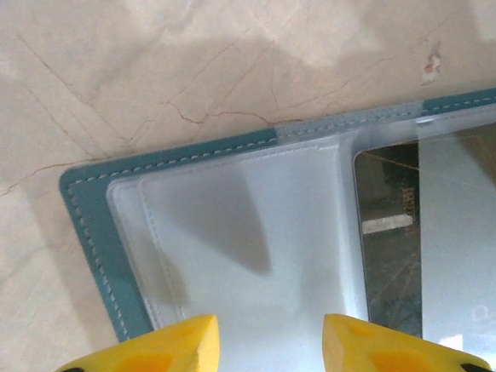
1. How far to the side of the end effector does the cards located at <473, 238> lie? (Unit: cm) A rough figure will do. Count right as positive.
+7
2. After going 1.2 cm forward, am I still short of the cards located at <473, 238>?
Yep.
